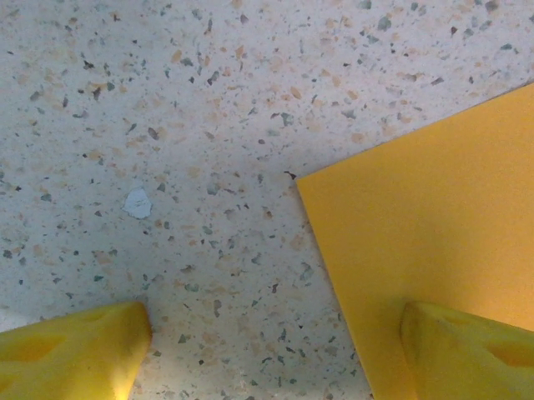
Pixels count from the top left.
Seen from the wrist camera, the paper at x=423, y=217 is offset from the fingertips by 4 centimetres right.
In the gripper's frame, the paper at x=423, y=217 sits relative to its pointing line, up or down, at 3 centimetres up.
